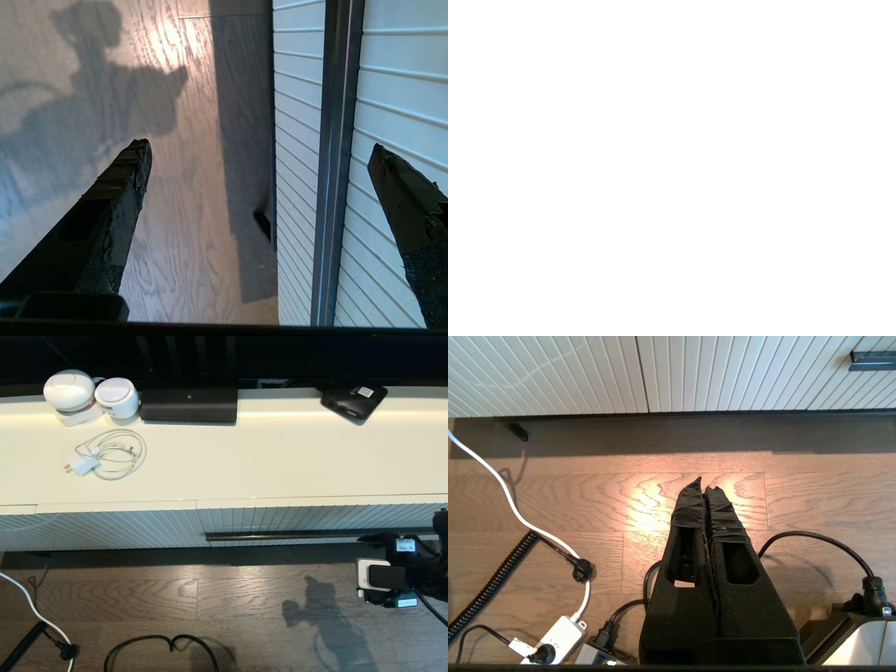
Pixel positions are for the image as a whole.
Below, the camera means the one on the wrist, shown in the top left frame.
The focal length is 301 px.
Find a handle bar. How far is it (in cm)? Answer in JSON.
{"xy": [335, 139], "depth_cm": 21.9}
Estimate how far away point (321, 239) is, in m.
0.263
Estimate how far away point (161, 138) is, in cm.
46.1
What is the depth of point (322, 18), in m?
0.231
